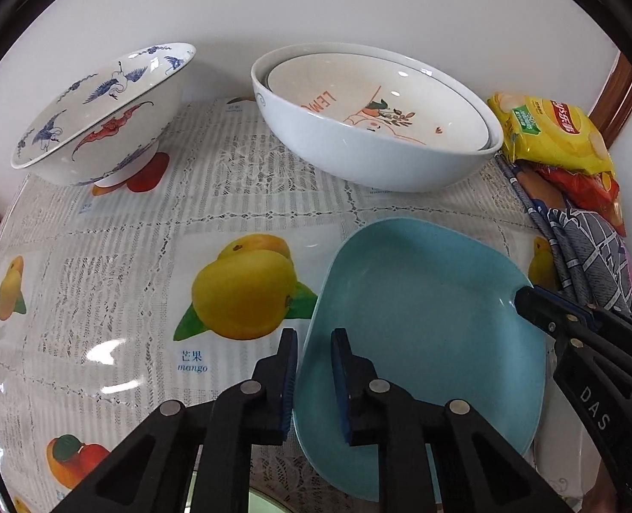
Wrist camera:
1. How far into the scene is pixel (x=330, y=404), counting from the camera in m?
The z-distance from the camera to pixel (x=330, y=404) is 0.106 m.
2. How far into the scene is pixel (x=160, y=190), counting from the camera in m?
The z-distance from the camera to pixel (x=160, y=190) is 0.174 m.
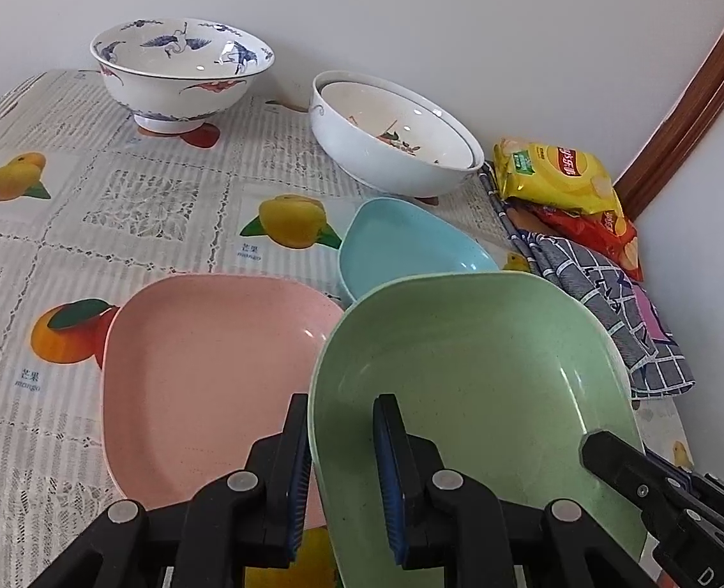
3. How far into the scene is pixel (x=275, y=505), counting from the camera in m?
The z-distance from the camera to pixel (x=275, y=505) is 0.072 m.
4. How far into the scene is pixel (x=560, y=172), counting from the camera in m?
The z-distance from the camera to pixel (x=560, y=172) is 0.460 m.
